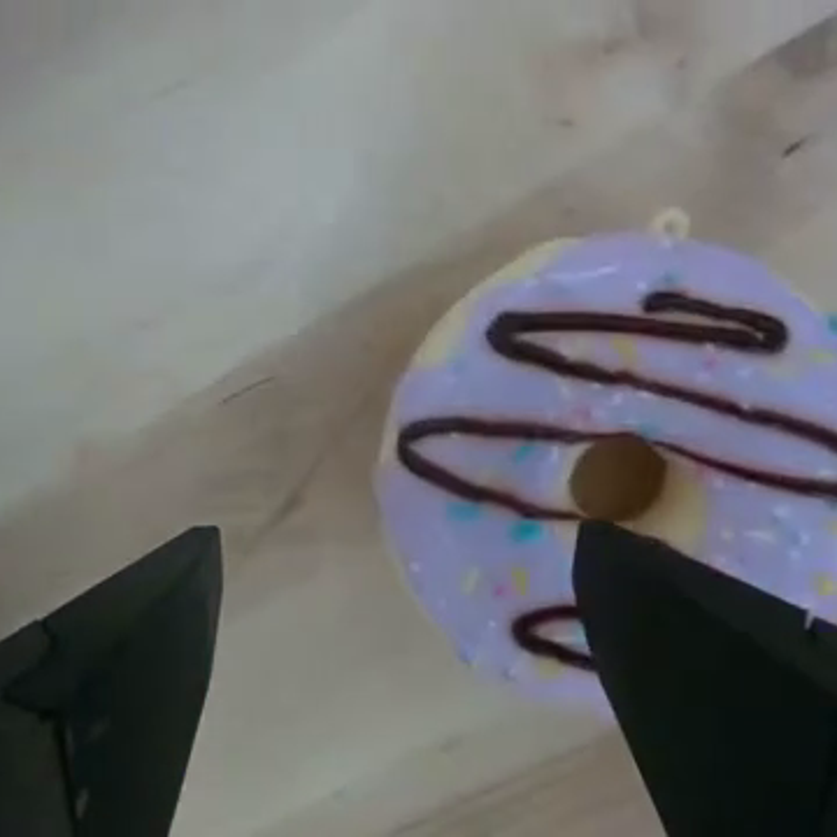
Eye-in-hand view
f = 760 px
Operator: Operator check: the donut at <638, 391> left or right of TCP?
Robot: I'm going with right.
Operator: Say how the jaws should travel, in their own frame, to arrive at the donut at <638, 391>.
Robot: It's 1.4 inches to the right, 0.8 inches up and 0.5 inches forward in the gripper's frame.
